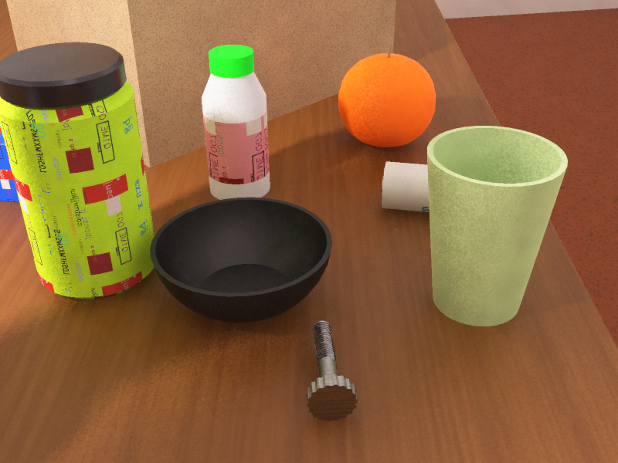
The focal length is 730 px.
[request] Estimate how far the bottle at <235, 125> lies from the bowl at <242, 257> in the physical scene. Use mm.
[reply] 97 millimetres.
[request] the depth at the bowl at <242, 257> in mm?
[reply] 457 millimetres.
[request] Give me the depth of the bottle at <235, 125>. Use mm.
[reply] 497 millimetres.
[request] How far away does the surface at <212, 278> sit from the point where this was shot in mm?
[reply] 443 millimetres.
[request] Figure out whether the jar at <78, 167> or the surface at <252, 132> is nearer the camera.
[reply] The jar at <78, 167>.
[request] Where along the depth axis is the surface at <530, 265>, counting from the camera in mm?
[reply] 392 millimetres.
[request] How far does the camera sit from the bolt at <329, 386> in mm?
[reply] 338 millimetres.
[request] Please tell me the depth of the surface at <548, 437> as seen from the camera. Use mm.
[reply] 341 millimetres.
